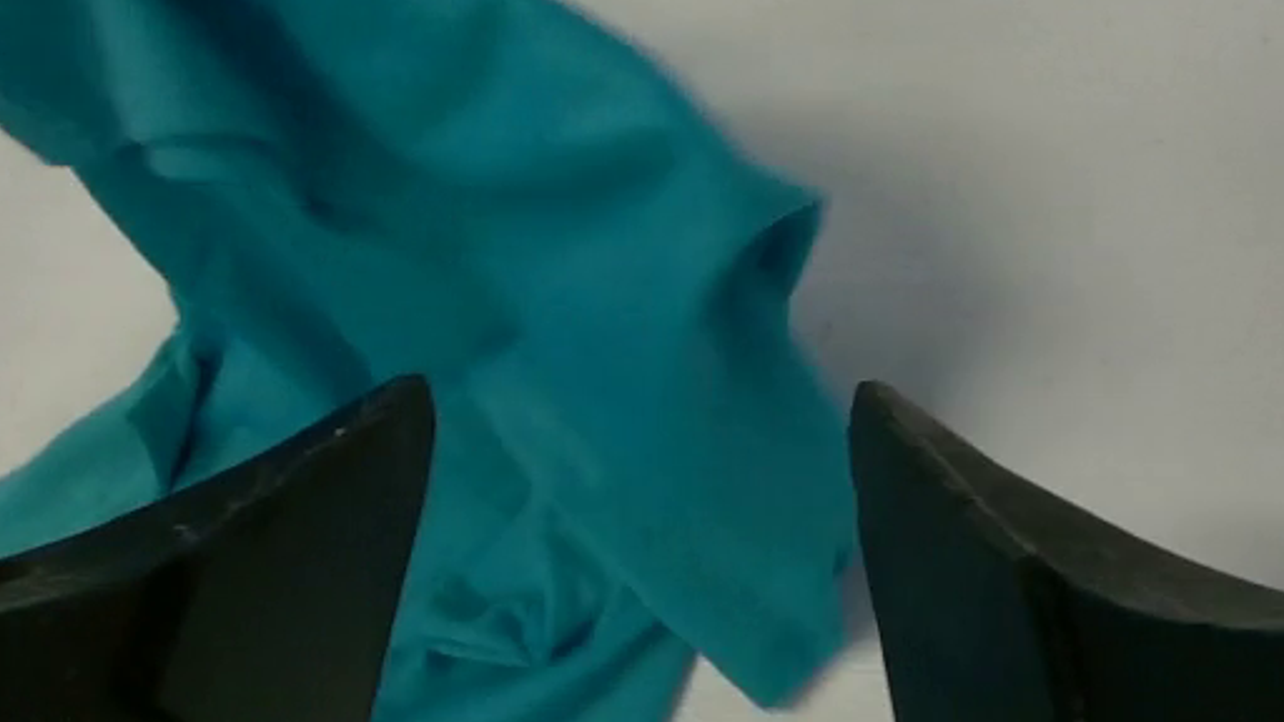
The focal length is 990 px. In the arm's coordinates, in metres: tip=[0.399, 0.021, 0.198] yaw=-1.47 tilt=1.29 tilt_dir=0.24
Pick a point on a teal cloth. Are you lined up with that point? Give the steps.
Teal cloth: at (226, 16)
Where the gripper would land if it went straight down: (909, 541)
Gap right in the image ≈ -0.116 m
Gap up in the image ≈ 0.111 m
Image right, in the arm's axes = (cos(yaw), sin(yaw)) = (cos(-1.47), sin(-1.47)) = (0.101, -0.995)
Image up, in the arm's axes = (-sin(yaw), cos(yaw)) = (0.995, 0.101)
Move = gap right × image right + gap up × image up = -0.116 × (0.101, -0.995) + 0.111 × (0.995, 0.101) = (0.099, 0.127) m
Target = tip + move = (0.399, 0.021) + (0.099, 0.127) = (0.498, 0.148) m
Distance to move = √(0.099² + 0.127²) = 0.161 m
Lined up (within 0.02 m)? 0.161 ≥ 0.02, so no
